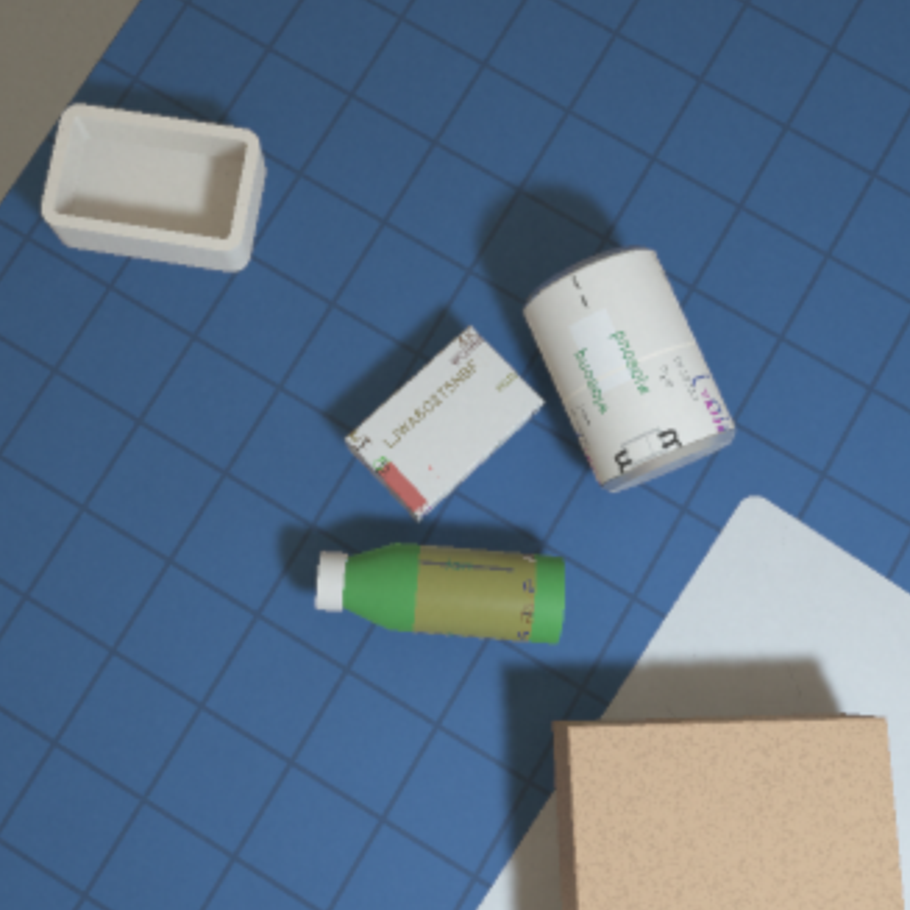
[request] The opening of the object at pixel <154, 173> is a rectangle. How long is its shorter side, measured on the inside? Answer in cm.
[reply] About 6 cm
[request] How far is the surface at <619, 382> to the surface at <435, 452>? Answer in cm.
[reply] About 10 cm
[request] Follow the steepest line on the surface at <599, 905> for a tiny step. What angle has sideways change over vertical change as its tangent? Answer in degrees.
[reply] About 90 deg
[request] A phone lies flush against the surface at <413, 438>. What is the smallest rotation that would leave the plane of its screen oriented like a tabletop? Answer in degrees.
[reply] About 0 deg
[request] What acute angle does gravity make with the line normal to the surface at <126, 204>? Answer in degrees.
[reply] About 0 deg
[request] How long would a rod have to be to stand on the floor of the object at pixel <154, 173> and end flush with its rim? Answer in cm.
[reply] About 3 cm
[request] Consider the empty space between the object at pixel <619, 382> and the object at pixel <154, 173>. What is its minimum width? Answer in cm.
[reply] About 15 cm
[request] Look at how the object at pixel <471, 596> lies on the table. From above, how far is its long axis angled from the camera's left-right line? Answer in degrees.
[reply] About 4 deg
